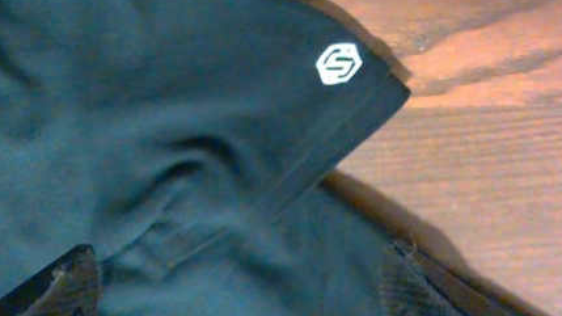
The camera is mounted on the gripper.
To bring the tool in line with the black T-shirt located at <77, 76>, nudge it left.
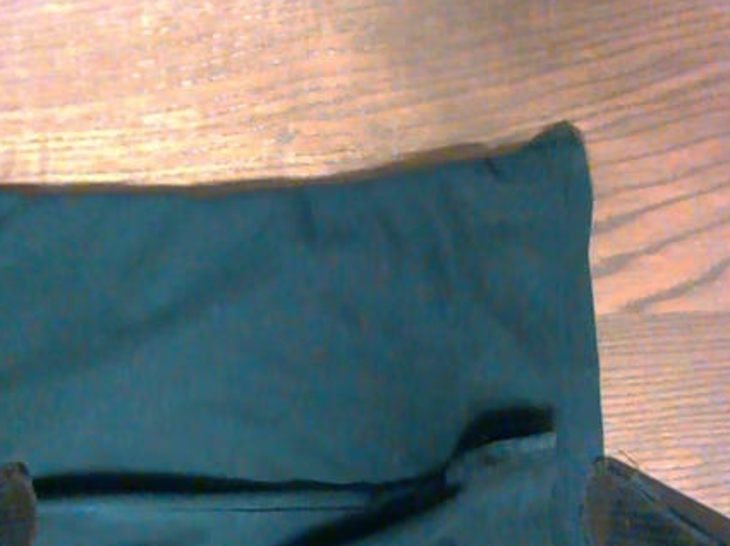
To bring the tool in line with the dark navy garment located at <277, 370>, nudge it left.
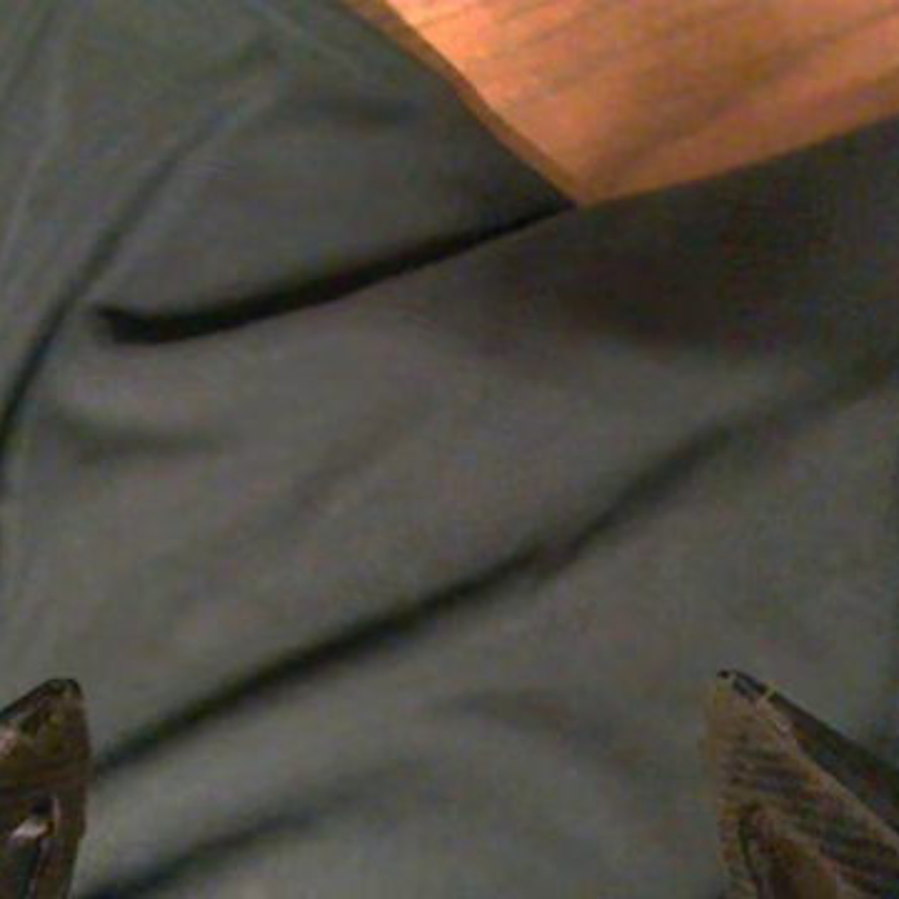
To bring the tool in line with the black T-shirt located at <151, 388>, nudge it left.
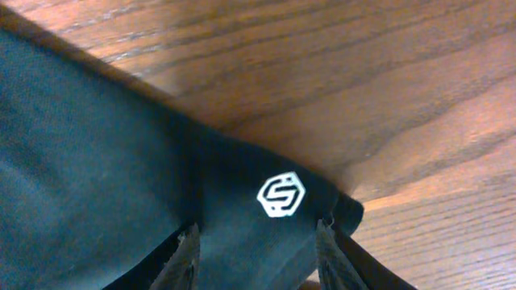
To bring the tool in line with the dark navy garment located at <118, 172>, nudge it left.
